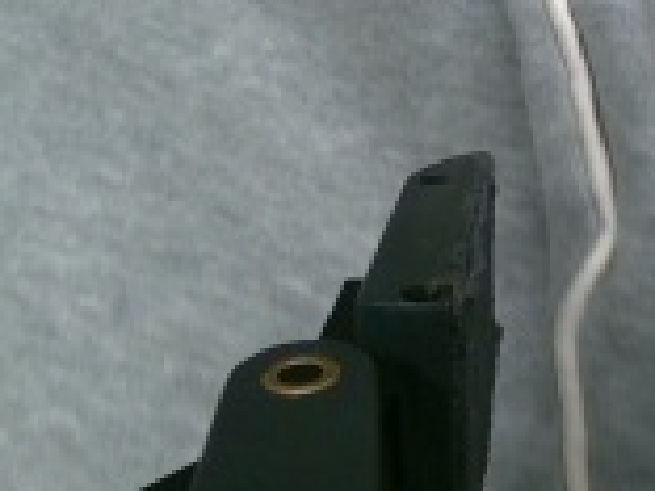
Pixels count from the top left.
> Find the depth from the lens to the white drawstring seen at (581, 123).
roughly 119mm
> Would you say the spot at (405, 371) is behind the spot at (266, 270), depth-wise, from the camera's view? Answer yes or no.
no
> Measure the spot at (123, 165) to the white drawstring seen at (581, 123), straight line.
roughly 78mm
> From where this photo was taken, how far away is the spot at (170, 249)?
roughly 148mm
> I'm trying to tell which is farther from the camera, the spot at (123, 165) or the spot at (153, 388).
the spot at (123, 165)
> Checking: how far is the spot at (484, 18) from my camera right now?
roughly 146mm
